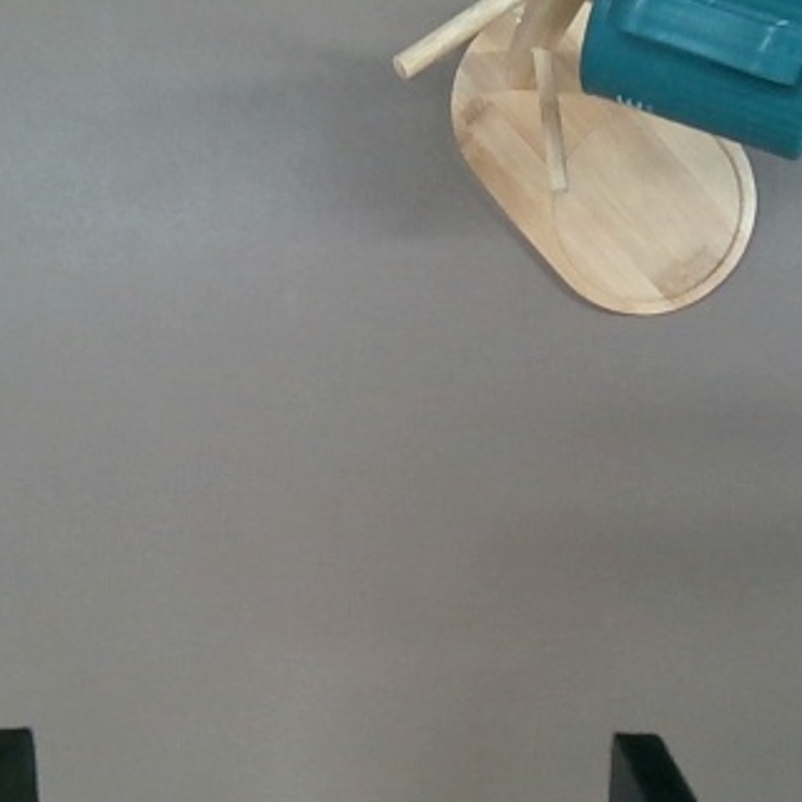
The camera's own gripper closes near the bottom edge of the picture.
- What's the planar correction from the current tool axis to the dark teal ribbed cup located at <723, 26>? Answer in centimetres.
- right: 13.7 cm / up: 19.3 cm
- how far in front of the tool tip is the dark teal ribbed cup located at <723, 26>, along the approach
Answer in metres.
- 0.217 m
